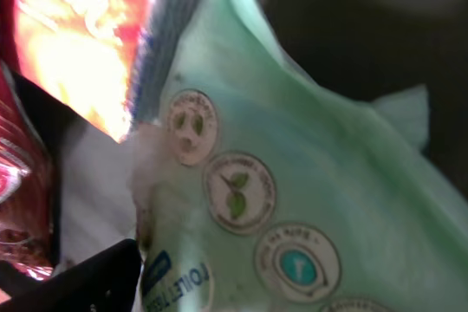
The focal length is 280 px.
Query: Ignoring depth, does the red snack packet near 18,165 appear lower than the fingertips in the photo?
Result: no
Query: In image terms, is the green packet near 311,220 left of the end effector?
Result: no
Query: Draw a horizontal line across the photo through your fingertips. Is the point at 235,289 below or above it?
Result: below
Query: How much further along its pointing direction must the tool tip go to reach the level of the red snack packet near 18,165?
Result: 1.0 centimetres
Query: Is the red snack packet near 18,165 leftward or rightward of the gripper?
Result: left
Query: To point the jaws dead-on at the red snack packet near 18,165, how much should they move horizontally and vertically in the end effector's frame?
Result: 8.1 centimetres left; 2.9 centimetres up
